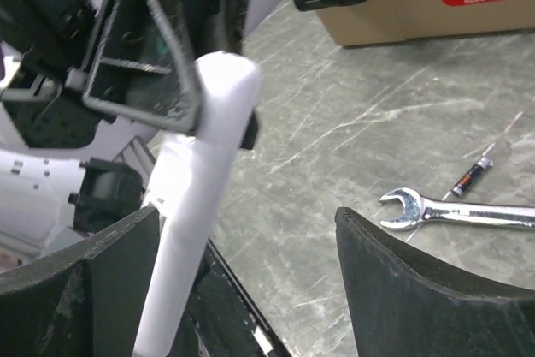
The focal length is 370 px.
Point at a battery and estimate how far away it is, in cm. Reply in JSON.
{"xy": [467, 180], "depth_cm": 33.4}
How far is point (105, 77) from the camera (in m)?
0.188
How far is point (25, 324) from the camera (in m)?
0.065
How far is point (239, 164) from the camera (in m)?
0.530
